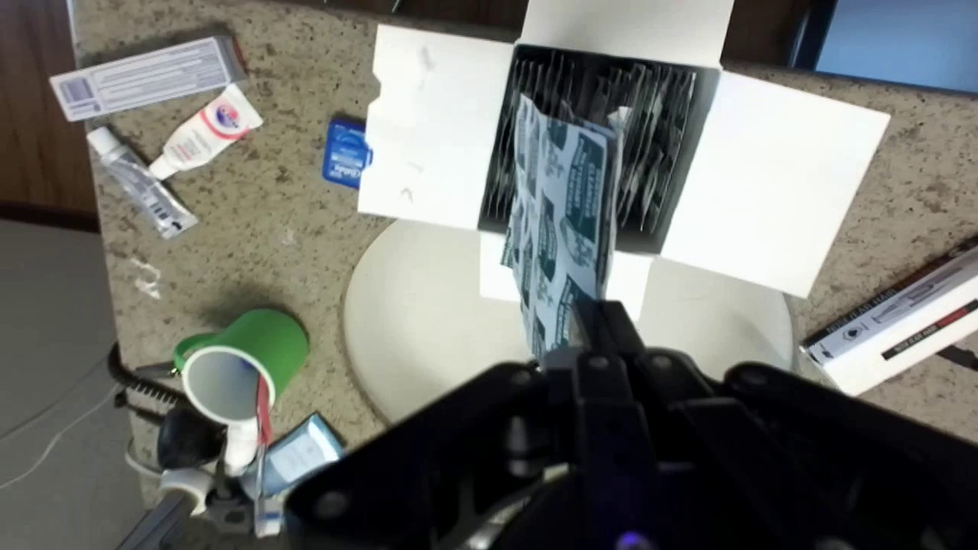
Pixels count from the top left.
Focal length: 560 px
the white tube camera depth (cm): 44.9
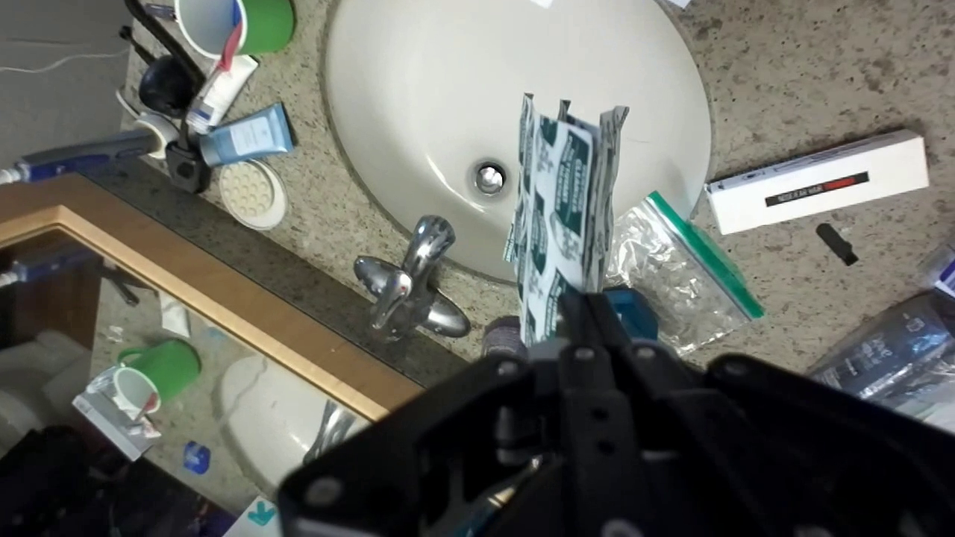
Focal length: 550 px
the chrome faucet camera depth (cm): 53.8
